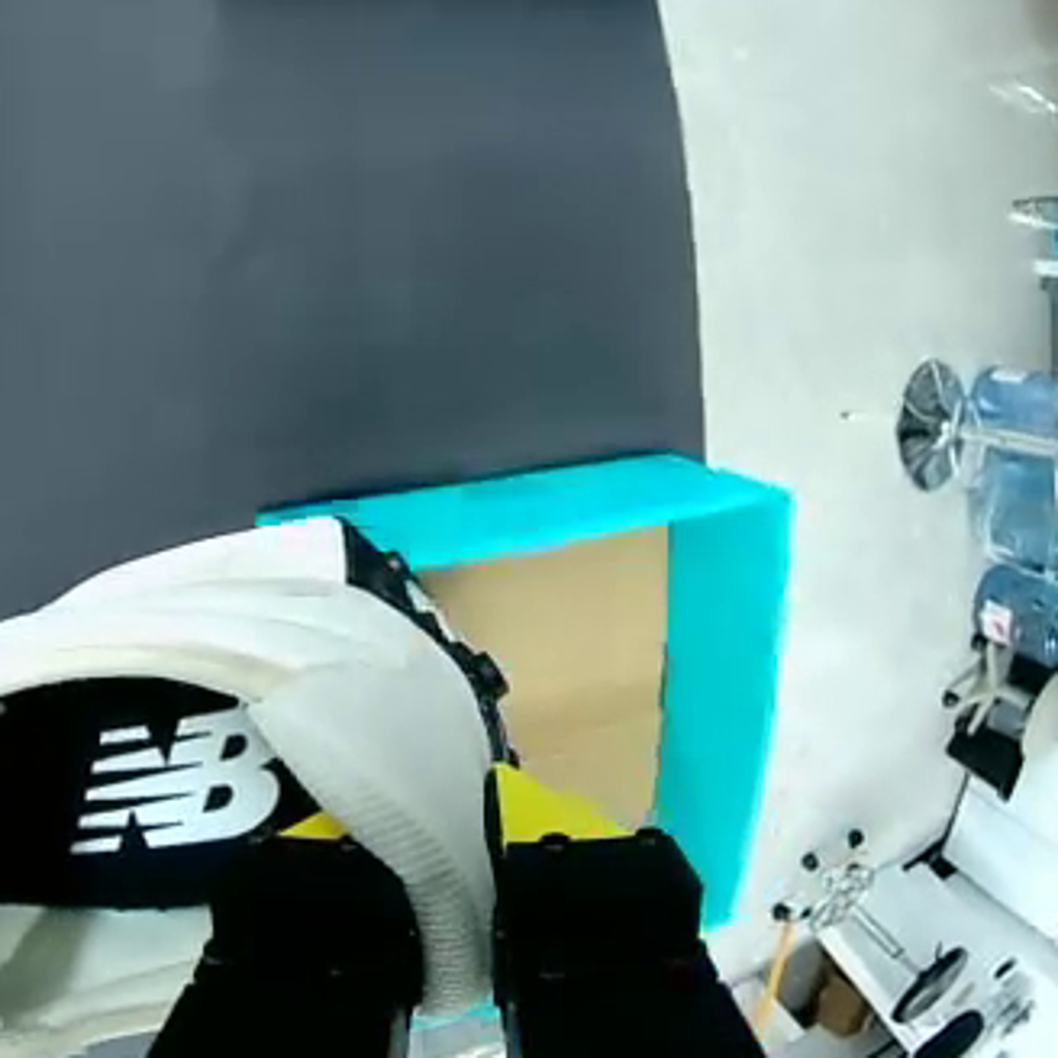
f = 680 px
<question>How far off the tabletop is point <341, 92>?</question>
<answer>0 millimetres</answer>
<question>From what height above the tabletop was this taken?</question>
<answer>426 millimetres</answer>
